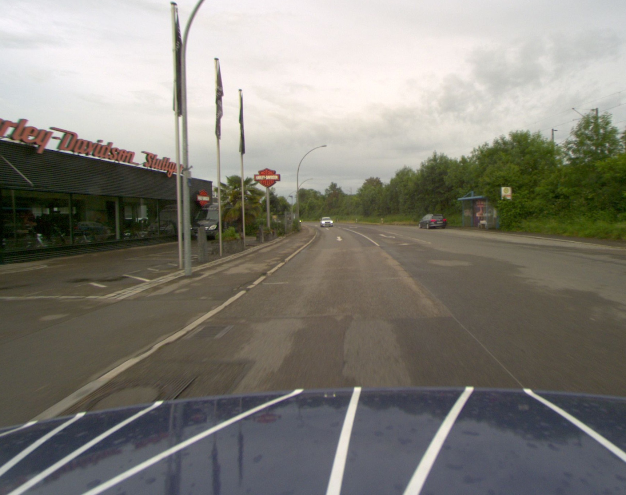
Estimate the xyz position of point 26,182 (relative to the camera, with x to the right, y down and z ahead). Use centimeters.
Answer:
(-1041, -247, 1373)

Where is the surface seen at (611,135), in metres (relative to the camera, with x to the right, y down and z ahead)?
(18.40, -6.79, 17.50)

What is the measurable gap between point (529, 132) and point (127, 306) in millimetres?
31587

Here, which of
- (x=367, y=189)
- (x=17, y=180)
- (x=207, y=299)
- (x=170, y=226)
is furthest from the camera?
(x=367, y=189)

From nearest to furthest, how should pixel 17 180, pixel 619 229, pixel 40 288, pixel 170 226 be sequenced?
pixel 40 288 < pixel 17 180 < pixel 619 229 < pixel 170 226

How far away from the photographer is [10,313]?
6919 millimetres

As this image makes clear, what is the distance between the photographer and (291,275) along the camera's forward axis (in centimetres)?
1015

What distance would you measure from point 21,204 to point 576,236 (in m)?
30.7

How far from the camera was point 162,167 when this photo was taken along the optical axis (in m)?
20.8

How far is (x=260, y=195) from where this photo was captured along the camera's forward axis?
63.0ft

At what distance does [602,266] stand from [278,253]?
1246 cm

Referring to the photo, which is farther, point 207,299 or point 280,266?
point 280,266

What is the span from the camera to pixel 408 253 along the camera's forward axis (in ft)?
43.6

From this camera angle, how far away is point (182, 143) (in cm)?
903

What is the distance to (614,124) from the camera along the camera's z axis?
17978 millimetres

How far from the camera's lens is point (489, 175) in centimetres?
2558

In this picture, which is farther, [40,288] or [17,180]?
[17,180]

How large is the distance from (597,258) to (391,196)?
158 feet

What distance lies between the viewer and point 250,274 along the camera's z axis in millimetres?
10344

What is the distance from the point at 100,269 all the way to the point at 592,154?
25205 mm

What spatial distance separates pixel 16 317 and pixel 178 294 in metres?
2.56

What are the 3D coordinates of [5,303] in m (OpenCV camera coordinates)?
(-6.13, 1.09, 7.82)

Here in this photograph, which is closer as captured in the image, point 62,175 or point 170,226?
point 62,175
